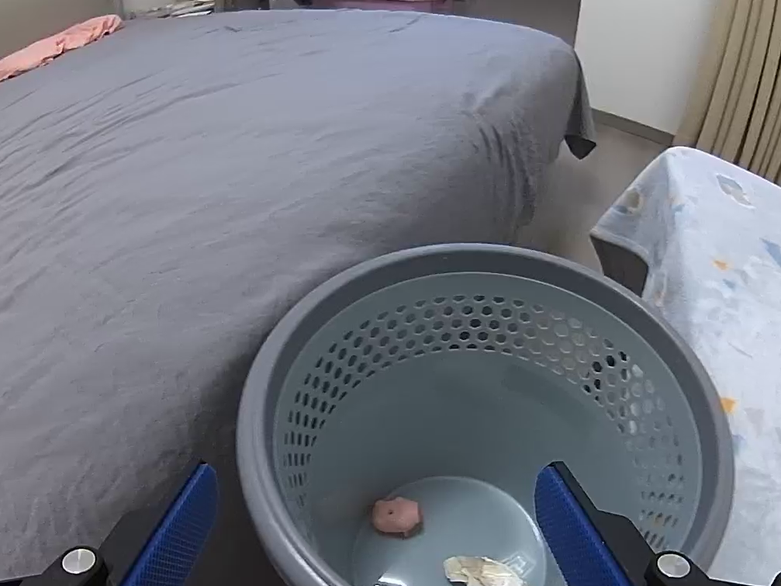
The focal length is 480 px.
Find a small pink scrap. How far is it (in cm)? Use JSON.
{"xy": [397, 517], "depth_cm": 42.4}
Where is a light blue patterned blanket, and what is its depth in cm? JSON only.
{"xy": [742, 255], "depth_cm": 36.5}
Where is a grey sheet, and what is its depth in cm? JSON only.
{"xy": [184, 193], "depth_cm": 35.1}
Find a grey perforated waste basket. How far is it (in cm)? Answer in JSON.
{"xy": [711, 442], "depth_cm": 20.7}
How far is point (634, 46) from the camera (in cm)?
149.5
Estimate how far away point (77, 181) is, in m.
0.380
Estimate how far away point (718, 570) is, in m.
0.173
